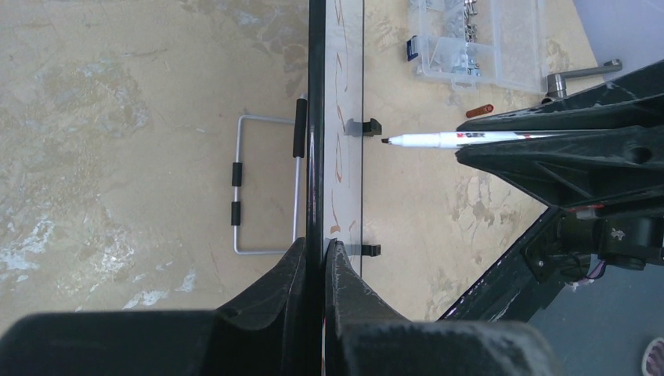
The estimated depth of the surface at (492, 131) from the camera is 7.5 in.
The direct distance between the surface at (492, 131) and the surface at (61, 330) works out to 8.0 in.
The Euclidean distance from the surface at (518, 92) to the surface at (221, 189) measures 19.3 in.
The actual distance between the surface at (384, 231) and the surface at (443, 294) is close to 5.4 in.
